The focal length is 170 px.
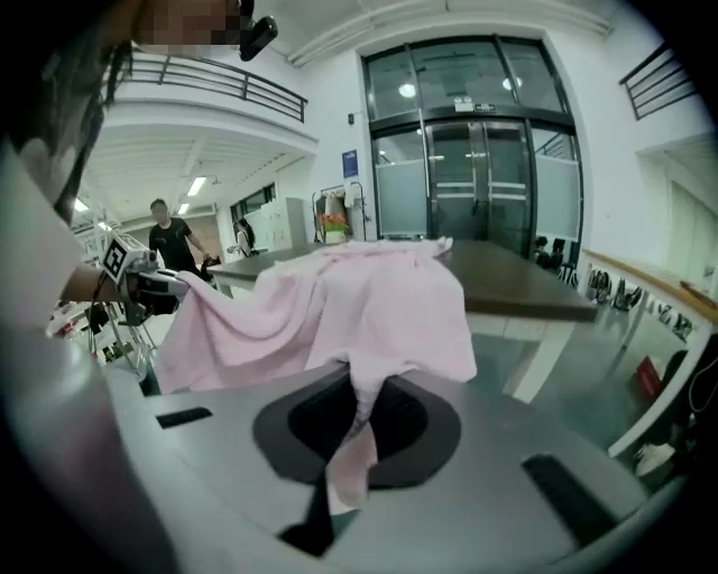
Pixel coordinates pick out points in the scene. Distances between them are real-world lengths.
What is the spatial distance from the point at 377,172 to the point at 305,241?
6.770 ft

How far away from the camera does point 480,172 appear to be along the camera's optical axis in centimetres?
197.0

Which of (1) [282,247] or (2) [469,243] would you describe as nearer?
(2) [469,243]

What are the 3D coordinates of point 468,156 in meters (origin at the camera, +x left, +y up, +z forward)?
(-1.626, 1.899, 1.970)

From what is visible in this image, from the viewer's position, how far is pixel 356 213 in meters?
2.838

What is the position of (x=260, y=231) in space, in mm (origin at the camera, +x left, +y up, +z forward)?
(3266, 1607, 4905)

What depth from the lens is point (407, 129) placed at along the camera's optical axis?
222.7cm

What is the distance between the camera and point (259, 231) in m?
4.923

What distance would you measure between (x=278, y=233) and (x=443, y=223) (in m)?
3.195

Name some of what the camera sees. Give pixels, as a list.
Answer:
- cloth [361,433]

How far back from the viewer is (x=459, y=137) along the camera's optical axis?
1909mm

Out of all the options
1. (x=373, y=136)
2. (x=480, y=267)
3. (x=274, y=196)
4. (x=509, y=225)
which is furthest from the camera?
(x=274, y=196)

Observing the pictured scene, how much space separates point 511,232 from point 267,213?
4.588 m

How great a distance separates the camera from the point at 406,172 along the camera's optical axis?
2.534 meters

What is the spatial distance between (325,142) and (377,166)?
1.096 meters

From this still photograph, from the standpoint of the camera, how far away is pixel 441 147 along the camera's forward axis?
6.902 ft

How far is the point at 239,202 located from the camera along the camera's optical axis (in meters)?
5.057
